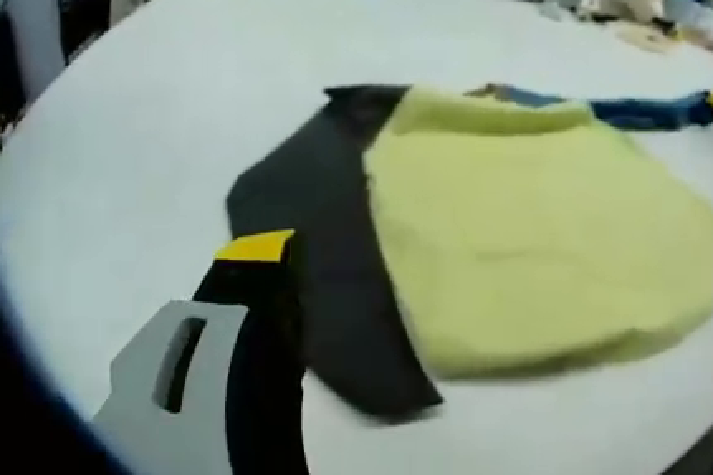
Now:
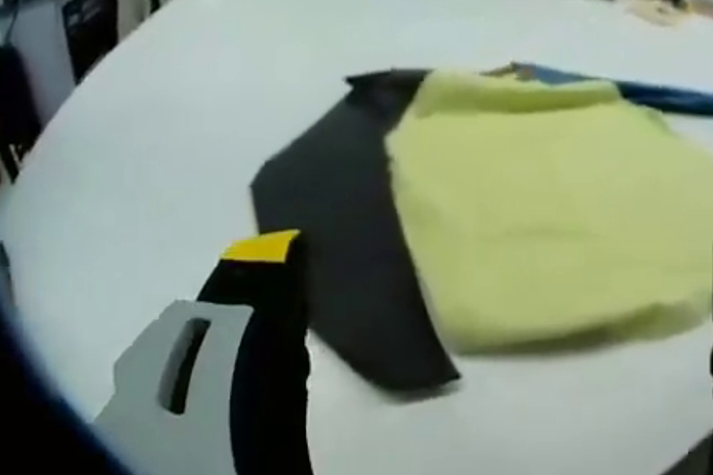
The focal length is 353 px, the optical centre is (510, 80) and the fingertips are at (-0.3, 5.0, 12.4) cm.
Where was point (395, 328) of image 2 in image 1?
[375, 350]
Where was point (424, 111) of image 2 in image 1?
[401, 128]
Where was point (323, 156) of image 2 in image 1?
[299, 170]
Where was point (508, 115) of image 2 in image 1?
[485, 135]
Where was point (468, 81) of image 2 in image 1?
[447, 100]
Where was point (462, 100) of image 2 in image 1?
[439, 118]
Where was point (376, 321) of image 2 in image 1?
[355, 342]
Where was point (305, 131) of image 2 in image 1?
[281, 143]
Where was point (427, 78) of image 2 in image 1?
[406, 94]
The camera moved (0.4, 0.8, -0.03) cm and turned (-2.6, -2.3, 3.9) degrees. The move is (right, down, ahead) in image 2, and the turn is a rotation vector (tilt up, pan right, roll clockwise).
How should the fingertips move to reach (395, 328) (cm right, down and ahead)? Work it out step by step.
In image 1: (375, 350)
Lens distortion: too large to triangulate
Depth by eye ≈ 15.5 cm
Right of the camera ≈ -6.5 cm
Down from the camera ≈ 14.0 cm
From the fingertips = (right, down, depth) - fingertips = (-6.5, 14.0, 15.5) - (-0.3, 5.0, 12.4) = (-6.2, 9.0, 3.1) cm
If I closed now, would that point be between the fingertips? no
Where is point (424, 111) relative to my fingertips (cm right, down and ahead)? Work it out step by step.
In image 1: (401, 128)
Lens distortion: small
Corrected for the turn = (401, 128) rotated by (2.6, 2.3, -3.9) degrees = (420, 118)
Disparity in y = 118 - 111 = 7 px, too small to triangulate
Depth by eye ≈ 35.6 cm
Right of the camera ≈ -8.9 cm
Down from the camera ≈ 3.3 cm
From the fingertips = (right, down, depth) - fingertips = (-8.9, 3.3, 35.6) - (-0.3, 5.0, 12.4) = (-8.6, -1.7, 23.2) cm
If I closed now, would that point be between the fingertips? no
